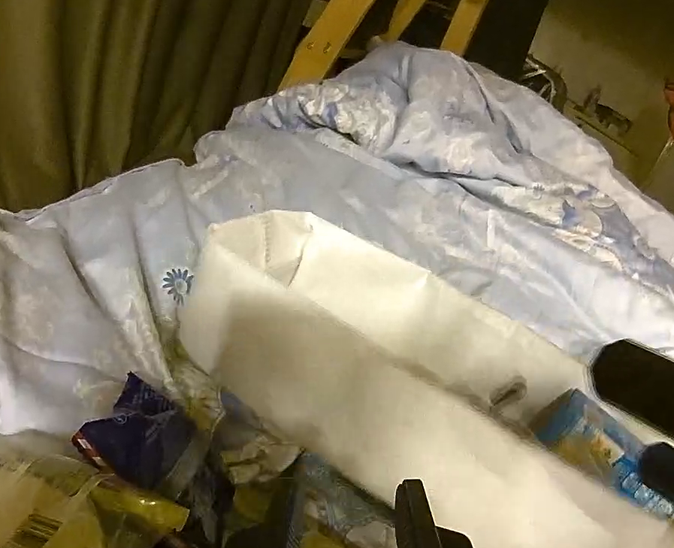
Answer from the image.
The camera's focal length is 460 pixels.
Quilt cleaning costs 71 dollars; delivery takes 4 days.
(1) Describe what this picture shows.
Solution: An open white container with a light blue packet in it lies beside crumpled wrappers in front of a pale blue floral quilt, with a dark curtain behind.
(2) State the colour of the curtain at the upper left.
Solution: The curtain is a dark olive green.
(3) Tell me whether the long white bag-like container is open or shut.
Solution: It is open.
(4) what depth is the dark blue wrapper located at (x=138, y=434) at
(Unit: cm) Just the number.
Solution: 16.3
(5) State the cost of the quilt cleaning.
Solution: 71 dollars
